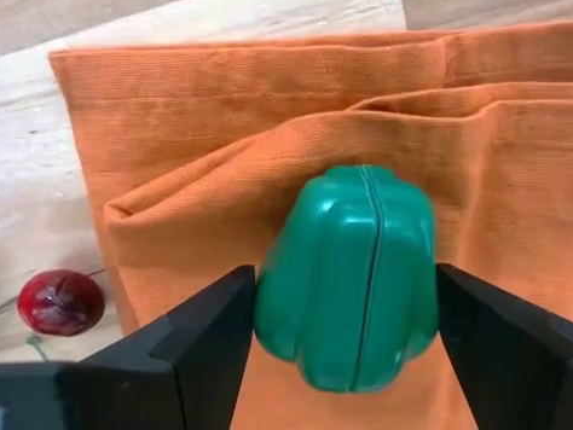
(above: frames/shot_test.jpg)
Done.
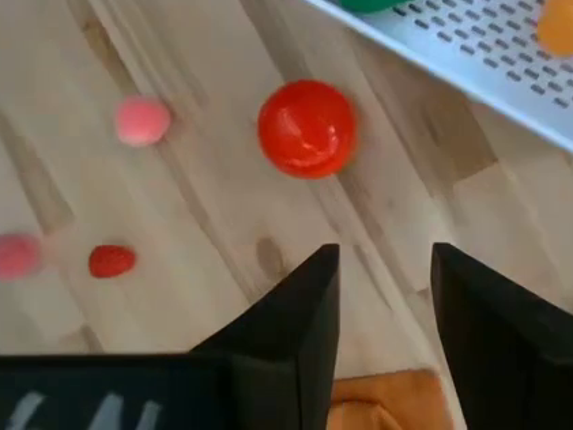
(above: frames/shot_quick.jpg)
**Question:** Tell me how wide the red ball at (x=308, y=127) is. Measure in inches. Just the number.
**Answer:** 2.1

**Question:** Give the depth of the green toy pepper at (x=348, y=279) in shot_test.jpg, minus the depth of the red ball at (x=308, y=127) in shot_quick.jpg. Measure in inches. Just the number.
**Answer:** -5.6

